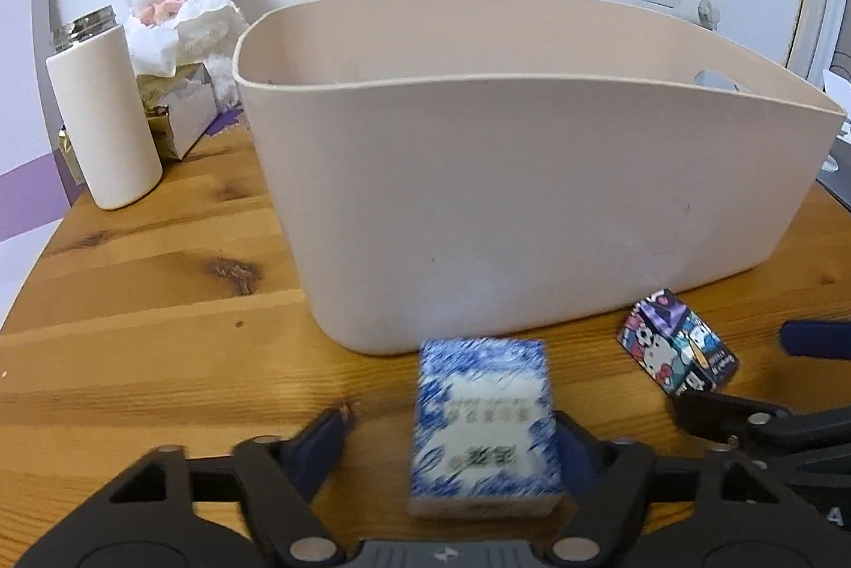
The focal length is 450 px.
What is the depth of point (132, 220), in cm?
25.9
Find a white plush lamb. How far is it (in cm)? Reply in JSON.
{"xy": [183, 21], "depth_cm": 29.4}
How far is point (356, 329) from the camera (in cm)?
16.0
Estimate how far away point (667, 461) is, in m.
0.090
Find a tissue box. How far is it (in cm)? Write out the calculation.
Location: (486, 446)
Opposite edges: (415, 428), (554, 428)
Apparent size = 554 - 415 = 139 px
True size ~ 4.3 cm
Distance = focal length * true size / apparent size = 450 * 4.3 / 139 = 13.9 cm
